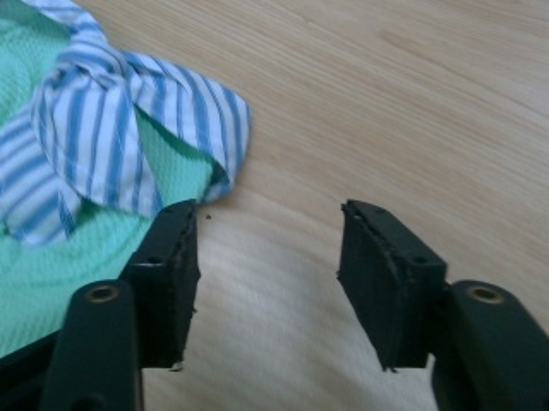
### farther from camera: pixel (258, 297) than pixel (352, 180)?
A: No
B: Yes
A

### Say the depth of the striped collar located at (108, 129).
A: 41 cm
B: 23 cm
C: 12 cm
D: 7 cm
C

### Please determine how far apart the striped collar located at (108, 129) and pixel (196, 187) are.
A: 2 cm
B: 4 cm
B

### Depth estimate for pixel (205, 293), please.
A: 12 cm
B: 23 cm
A

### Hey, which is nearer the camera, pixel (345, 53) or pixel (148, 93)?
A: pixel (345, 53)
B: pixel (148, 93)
B

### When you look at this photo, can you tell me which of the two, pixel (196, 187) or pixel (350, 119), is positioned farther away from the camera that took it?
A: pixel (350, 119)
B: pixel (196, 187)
A

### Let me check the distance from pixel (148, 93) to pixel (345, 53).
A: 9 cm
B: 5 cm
A

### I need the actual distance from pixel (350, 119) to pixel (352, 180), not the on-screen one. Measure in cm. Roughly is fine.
3 cm

